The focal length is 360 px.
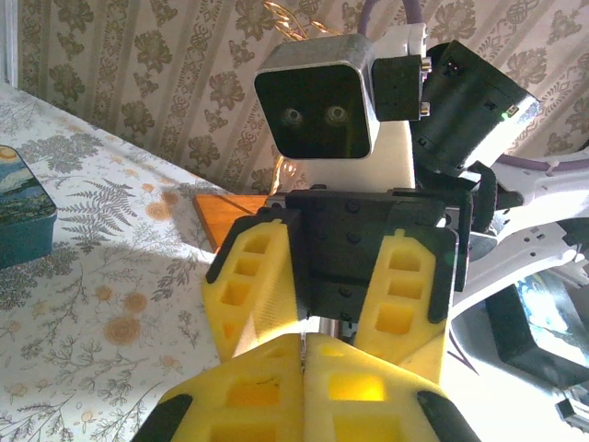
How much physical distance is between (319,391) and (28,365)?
417 mm

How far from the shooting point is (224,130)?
2.281 ft

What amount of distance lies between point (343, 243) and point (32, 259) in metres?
0.435

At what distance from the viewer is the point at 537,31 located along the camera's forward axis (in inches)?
21.12

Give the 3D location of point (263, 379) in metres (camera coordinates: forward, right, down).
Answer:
(0.071, -0.007, 0.032)

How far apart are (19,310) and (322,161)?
0.401 m

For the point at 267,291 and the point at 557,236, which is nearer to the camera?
the point at 267,291

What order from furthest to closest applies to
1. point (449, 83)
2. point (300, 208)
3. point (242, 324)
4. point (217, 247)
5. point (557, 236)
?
point (217, 247)
point (557, 236)
point (449, 83)
point (300, 208)
point (242, 324)

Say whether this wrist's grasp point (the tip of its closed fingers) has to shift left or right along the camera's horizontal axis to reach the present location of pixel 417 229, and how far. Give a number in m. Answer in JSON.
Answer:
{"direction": "right", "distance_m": 0.043}

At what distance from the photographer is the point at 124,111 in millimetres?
700

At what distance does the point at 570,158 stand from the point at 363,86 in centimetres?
31.4

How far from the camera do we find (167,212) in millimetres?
591

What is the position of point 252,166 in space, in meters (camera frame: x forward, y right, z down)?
(0.733, -0.092, -0.113)

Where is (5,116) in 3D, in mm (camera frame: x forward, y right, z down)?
(574, -472, -170)

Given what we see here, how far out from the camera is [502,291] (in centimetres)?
79.8

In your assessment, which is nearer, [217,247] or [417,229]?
[417,229]

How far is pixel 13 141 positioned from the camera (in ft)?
1.793

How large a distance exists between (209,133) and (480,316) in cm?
70.5

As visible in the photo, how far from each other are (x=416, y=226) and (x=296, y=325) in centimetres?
7.2

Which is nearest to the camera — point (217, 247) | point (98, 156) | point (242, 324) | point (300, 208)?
point (242, 324)

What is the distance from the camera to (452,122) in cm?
19.3

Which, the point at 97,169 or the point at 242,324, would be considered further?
the point at 97,169

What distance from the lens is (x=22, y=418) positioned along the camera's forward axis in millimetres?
327

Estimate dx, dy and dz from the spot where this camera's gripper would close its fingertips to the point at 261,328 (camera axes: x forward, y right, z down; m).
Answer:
(0.037, -0.015, 0.004)

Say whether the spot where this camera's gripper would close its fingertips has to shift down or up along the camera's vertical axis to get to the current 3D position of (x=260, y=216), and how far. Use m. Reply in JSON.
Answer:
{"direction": "up", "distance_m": 0.036}

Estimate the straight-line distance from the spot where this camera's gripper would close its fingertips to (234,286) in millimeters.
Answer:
49

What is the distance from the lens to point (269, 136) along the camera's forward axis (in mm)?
692
